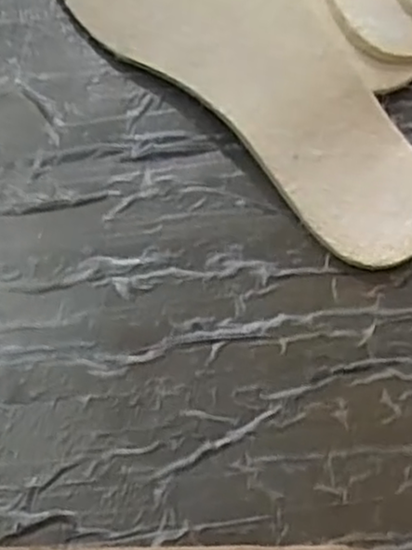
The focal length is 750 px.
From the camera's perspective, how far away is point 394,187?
0.365 m

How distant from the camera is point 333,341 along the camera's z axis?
0.344 m

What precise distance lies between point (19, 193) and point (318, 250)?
0.150 meters

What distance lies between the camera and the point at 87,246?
1.187 feet

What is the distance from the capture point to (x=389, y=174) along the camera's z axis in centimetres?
36.8

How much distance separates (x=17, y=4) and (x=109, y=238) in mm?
146

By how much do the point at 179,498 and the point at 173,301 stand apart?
9.2cm

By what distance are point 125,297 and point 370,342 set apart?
0.117 m

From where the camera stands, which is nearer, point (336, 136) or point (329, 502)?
point (329, 502)

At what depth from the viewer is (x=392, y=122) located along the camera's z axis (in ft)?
1.231

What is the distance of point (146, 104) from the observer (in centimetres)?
39.0

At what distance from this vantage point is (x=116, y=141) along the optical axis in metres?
0.383

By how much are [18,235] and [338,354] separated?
16.3cm

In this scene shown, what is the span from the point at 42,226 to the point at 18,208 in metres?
0.016

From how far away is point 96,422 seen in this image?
1.092ft

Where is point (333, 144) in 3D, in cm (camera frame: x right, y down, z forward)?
(6.2, -6.3, 37.1)

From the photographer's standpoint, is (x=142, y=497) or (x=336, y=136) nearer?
(x=142, y=497)

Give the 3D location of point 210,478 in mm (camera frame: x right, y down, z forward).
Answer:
(2, 90, 323)

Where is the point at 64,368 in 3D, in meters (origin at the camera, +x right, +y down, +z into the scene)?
(-0.065, 0.043, 0.342)

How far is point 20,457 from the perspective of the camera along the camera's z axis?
0.327 meters
